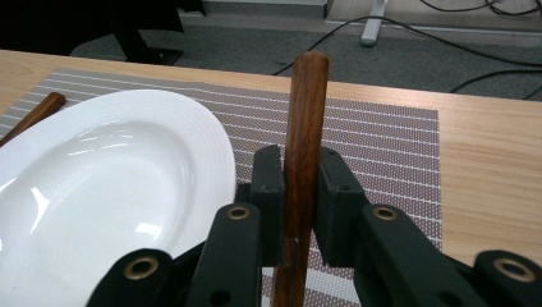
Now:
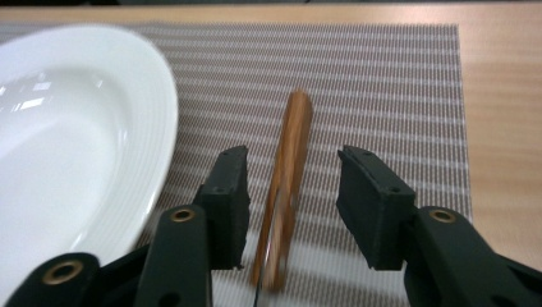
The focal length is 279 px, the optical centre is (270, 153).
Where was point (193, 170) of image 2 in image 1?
hidden
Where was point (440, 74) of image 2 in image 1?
[423, 150]
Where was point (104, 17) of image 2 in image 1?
[156, 74]
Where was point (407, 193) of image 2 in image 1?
on the gripper
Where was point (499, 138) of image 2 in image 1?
[463, 202]
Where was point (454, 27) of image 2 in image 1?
[435, 112]
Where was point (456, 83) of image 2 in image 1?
[436, 158]
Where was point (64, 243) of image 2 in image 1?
hidden
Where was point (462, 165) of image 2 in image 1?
[436, 221]
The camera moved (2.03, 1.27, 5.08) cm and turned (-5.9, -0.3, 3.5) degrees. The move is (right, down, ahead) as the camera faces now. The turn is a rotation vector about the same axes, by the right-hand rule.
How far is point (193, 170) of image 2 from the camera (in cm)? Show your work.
Match in image 1: hidden, so can't triangulate
Depth ~ 15.2 cm
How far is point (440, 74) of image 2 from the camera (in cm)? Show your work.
Match in image 1: (423, 150)
Lens distortion: small
Without the rotation = (423, 150) rotated by (5.9, 0.3, -3.5) degrees = (425, 112)
Disparity in y = 112 - 74 = 38 px
Pixels from centre = 112 - 153 = -41 px
Depth = (focal length * move down - pixels from centre * move ahead) / disparity = (279 * 1.27 - (-41) * 5.08) / 38 = (354.33 - (-208.28)) / 38 = 562.61 / 38 = 14.8 cm
